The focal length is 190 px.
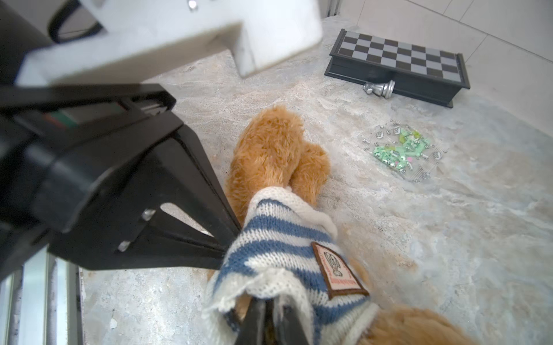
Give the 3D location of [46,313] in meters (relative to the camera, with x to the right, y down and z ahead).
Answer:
(-0.214, 0.116, 0.188)

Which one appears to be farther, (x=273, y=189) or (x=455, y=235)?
(x=455, y=235)

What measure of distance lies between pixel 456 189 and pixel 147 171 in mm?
372

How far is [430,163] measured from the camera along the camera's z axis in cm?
28.8

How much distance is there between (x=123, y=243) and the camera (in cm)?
8.4

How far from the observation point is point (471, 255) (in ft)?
0.75

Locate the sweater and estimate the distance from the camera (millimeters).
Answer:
(284, 248), 92 millimeters

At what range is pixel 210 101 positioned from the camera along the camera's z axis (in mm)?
359

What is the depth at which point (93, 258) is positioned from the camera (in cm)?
8.4

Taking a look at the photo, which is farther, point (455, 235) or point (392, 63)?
point (392, 63)

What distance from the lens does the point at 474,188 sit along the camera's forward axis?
0.907 ft

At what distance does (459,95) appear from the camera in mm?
389

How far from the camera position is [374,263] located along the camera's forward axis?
22.0 centimetres

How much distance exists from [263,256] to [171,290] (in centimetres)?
16.8

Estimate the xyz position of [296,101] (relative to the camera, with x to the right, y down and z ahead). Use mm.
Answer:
(57, -147, 365)

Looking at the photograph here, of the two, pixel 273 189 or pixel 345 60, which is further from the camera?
pixel 345 60

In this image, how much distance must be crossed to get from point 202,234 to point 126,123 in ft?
0.24

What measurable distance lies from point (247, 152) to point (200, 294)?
145 mm
